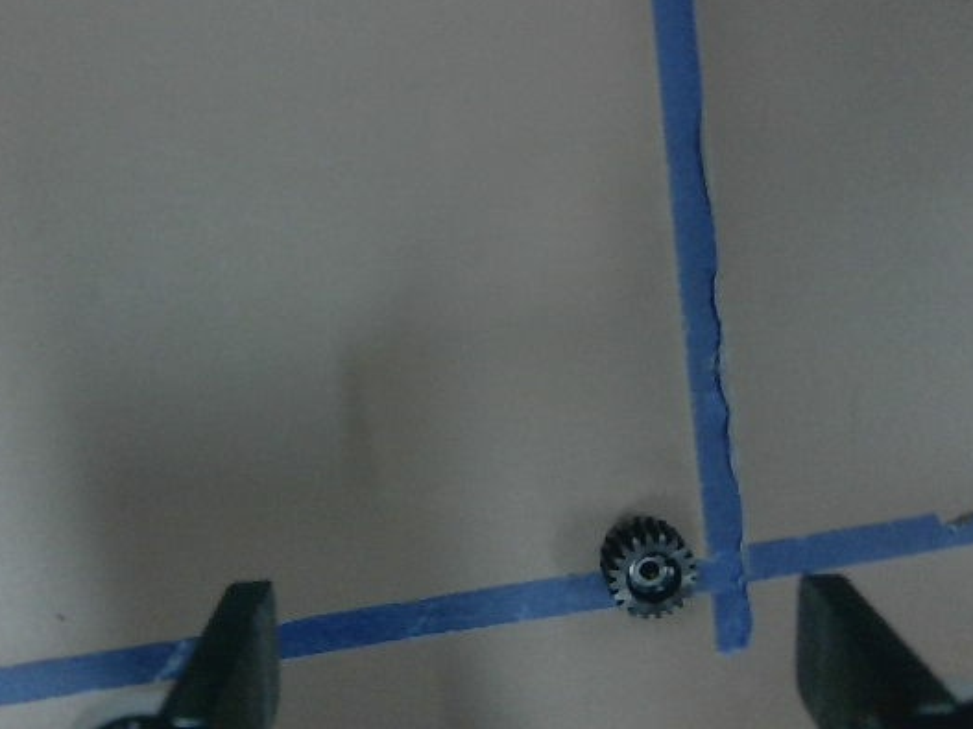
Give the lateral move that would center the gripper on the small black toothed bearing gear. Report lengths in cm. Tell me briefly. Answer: 3.1 centimetres right to line up with the small black toothed bearing gear.
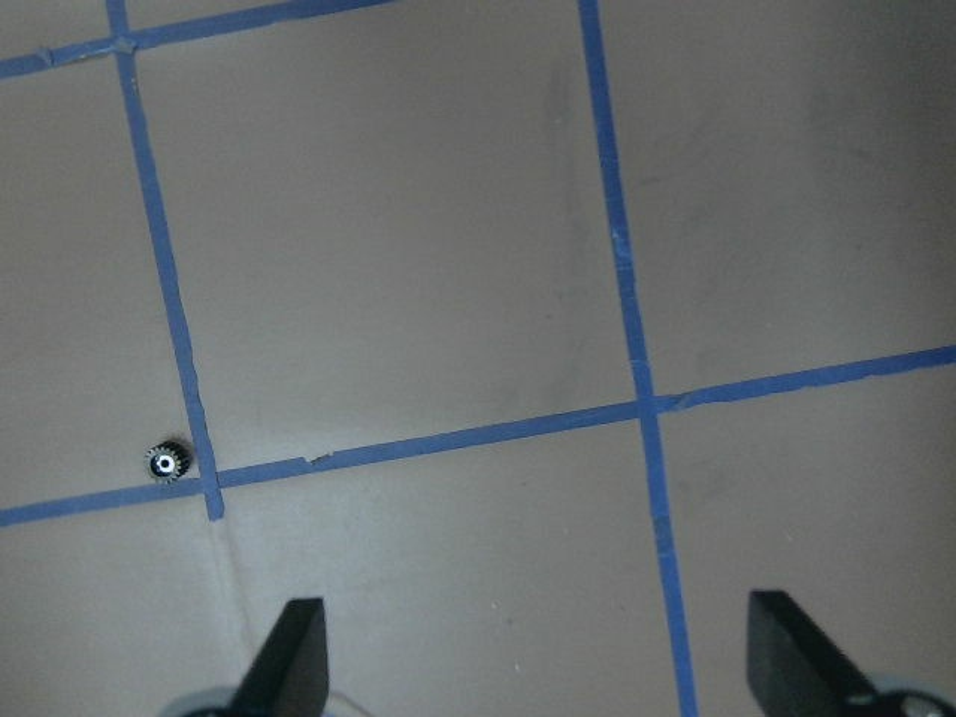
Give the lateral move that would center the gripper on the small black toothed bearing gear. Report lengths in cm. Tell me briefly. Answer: 18.5 centimetres left to line up with the small black toothed bearing gear.
